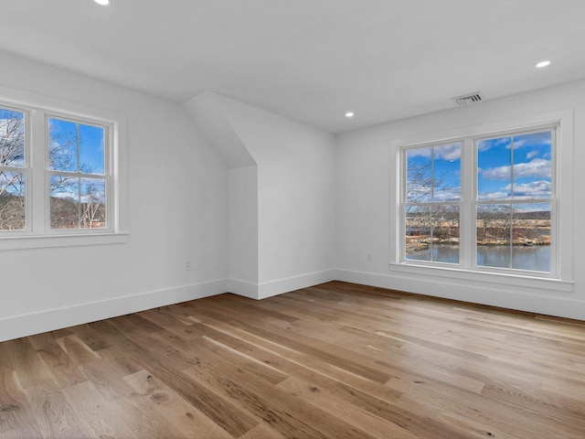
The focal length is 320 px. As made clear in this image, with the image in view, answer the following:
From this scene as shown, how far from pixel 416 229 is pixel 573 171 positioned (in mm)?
1964

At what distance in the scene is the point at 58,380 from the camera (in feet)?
7.27

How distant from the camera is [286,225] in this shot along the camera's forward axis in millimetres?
4820

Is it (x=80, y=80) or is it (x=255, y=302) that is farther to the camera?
(x=255, y=302)

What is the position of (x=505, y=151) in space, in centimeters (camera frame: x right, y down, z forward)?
(278, -89, 414)

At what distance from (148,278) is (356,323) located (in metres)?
2.53

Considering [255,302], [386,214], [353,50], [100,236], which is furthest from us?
[386,214]

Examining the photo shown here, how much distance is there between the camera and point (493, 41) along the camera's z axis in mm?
2715

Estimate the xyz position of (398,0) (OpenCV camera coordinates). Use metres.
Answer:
(0.74, -1.53, 2.21)

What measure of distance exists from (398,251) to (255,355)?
123 inches

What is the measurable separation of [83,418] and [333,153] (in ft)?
16.2

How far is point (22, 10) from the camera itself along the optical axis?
2.31 m

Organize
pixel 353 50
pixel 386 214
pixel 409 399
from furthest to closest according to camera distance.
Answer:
pixel 386 214 → pixel 353 50 → pixel 409 399

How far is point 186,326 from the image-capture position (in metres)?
3.29

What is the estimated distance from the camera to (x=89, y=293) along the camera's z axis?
3.40 m

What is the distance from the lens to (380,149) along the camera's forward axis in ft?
16.8

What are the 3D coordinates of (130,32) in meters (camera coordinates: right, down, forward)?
(-1.32, -1.52, 2.57)

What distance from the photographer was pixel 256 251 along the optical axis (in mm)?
4383

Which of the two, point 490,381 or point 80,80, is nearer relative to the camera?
point 490,381

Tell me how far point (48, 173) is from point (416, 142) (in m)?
4.64

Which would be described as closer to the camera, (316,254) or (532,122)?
(532,122)

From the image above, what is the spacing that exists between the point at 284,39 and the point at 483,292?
12.5 feet

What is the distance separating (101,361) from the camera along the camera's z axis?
97.8 inches
